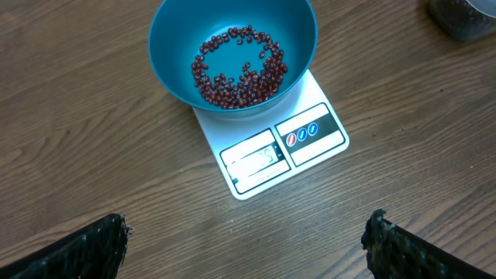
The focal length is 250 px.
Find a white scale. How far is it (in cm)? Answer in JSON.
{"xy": [269, 144], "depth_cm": 29.6}
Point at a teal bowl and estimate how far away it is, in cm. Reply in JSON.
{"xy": [190, 20], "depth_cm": 28.9}
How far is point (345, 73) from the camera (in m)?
0.335
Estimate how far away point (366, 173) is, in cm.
29.8
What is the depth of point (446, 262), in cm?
6.2
